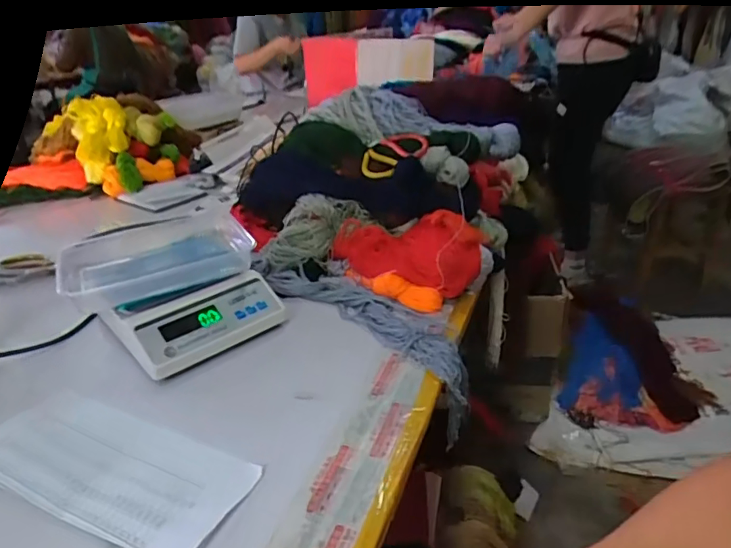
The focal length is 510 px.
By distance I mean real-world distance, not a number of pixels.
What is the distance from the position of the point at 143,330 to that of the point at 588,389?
1123 mm

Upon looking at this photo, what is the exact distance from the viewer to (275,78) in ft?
7.736

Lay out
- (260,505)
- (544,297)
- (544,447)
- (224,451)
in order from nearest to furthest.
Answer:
(260,505), (224,451), (544,297), (544,447)

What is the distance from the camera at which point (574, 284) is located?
5.934 ft

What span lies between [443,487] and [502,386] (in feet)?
1.818

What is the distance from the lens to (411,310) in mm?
711

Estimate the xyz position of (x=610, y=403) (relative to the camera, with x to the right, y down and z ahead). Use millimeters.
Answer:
(632, 335, 1310)

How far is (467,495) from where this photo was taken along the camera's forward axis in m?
0.777

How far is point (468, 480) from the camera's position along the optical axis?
794mm

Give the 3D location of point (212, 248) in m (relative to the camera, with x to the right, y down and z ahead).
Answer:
(-0.231, -0.039, 0.766)

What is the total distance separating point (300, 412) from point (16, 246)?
104.7cm

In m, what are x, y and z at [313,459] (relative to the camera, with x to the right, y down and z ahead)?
(-0.051, 0.183, 0.500)

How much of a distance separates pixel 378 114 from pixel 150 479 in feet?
2.373

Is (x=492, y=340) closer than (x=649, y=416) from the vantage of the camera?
Yes

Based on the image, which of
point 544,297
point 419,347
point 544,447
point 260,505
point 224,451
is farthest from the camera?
point 544,447

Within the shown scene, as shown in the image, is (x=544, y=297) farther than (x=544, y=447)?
No

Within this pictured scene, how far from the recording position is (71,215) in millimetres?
1197

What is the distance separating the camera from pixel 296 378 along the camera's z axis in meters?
0.606

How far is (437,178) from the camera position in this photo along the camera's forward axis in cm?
80.0

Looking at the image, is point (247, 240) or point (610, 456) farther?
point (610, 456)

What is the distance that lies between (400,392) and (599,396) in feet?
3.136

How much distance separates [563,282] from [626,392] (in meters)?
0.385

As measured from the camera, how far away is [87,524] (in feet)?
1.444
